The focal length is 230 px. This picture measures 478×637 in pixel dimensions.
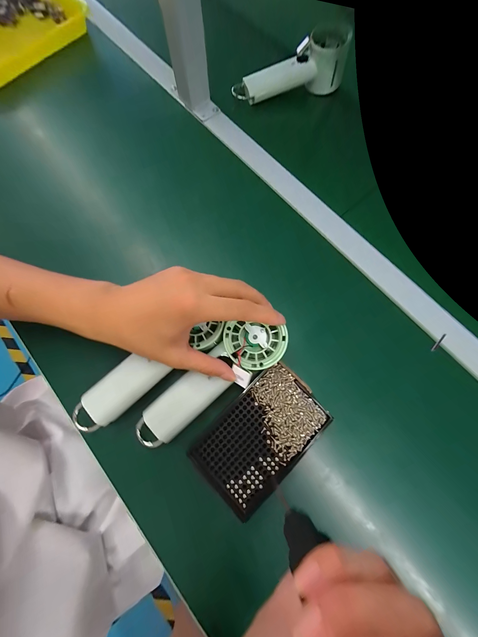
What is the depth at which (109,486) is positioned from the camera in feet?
1.013

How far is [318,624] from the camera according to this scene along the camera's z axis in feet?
0.321

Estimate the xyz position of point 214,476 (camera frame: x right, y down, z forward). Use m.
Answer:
(-0.026, 0.166, 0.238)

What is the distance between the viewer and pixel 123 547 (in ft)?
0.945

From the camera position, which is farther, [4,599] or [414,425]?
[414,425]

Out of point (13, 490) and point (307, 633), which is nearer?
point (307, 633)

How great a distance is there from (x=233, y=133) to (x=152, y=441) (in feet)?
1.697

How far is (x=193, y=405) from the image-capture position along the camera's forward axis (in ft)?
0.781

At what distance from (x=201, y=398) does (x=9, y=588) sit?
0.228 meters

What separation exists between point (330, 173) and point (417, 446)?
0.964m

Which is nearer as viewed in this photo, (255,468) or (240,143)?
(255,468)

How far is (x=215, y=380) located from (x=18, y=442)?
0.741 ft

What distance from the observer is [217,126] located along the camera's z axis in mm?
390

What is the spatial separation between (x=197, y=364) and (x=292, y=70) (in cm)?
48.1

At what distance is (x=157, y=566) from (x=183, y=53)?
2.443 ft

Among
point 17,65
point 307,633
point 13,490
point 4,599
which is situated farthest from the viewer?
point 17,65

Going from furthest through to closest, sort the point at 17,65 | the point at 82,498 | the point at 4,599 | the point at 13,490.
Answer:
the point at 17,65, the point at 82,498, the point at 13,490, the point at 4,599

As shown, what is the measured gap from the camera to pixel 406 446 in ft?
1.372

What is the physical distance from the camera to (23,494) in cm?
23.9

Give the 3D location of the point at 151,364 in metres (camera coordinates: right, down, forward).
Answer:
(-0.093, 0.049, 0.238)

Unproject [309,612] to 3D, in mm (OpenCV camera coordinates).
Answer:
(32, 133, 102)

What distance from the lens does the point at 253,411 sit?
0.827 feet

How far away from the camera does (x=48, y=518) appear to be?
25.0 cm
